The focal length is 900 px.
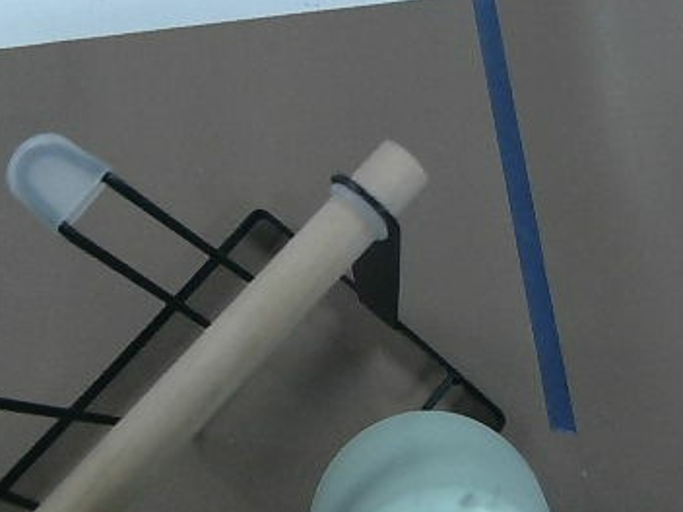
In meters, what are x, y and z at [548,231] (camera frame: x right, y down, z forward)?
(0.088, -0.010, 0.384)

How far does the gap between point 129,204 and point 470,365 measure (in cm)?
16.0

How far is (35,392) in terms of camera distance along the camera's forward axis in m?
0.373

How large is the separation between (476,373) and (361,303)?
0.180 feet

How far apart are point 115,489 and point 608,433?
23.4 centimetres

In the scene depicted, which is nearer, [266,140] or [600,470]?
[600,470]

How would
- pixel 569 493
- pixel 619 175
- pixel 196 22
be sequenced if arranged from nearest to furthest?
pixel 569 493 < pixel 619 175 < pixel 196 22

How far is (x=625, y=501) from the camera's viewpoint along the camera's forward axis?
0.359 m

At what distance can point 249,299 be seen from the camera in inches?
7.76

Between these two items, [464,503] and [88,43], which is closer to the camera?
[464,503]

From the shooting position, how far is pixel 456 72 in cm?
40.1

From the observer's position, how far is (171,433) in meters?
0.192

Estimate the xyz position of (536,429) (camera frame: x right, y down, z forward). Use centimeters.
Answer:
(7.9, 7.0, 36.6)

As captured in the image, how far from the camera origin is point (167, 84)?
404 millimetres

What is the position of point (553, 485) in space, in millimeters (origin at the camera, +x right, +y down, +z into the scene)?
(84, 91, 361)

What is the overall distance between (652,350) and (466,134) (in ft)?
0.393

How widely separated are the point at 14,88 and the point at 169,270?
112 millimetres

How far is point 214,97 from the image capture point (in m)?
0.401

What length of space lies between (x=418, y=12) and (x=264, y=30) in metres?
0.071

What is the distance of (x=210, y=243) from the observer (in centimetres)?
38.7

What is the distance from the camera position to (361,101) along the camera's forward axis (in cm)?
39.9

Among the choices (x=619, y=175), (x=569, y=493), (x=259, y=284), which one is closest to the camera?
(x=259, y=284)
